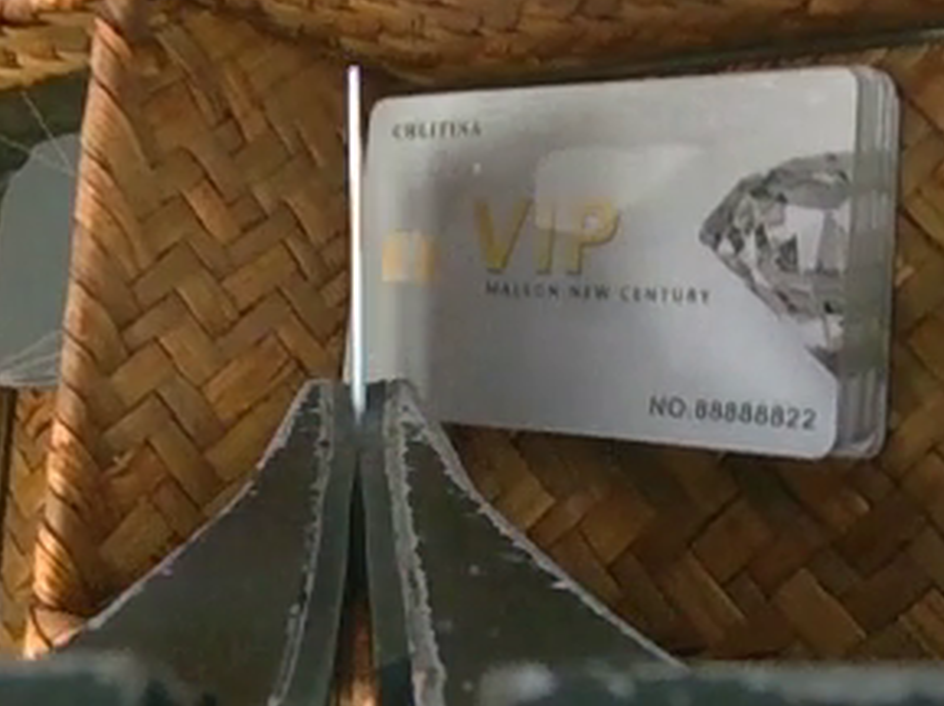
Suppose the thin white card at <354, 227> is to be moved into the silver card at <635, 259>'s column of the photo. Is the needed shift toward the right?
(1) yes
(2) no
1
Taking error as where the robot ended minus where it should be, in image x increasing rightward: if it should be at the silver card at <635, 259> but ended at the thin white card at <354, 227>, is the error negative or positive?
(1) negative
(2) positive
1
